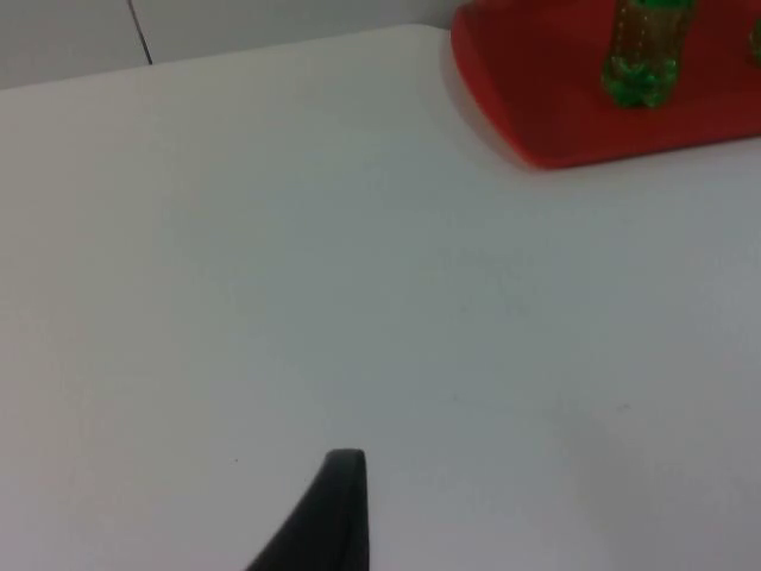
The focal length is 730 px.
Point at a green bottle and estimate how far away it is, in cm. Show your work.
Pixel: (640, 68)
Opposite edges: (611, 44), (679, 57)
Apparent span = sqrt((679 - 611)**2 + (57 - 44)**2) = 69 px
Physical span ~ 5.6 cm
Depth = focal length * physical span / apparent span = 730 * 5.6 / 69 = 59.2 cm
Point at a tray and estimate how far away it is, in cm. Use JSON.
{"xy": [529, 56], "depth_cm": 69.8}
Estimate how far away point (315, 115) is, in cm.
66.4
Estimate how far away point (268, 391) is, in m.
0.476
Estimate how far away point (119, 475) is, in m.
0.442
